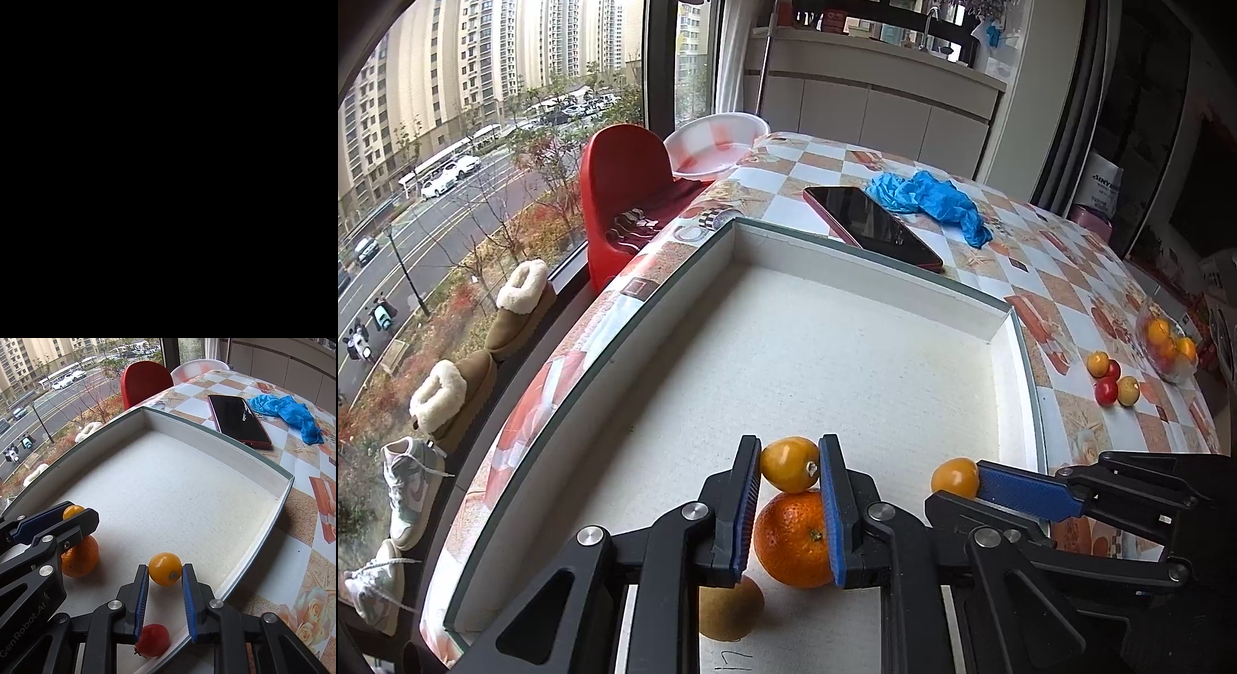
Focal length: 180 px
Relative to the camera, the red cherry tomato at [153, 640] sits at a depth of three inches.
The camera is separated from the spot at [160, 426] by nine inches.
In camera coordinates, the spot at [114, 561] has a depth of five inches.
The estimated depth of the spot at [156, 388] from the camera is thirty-one inches.
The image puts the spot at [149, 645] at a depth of three inches.
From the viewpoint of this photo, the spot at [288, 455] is eight inches away.
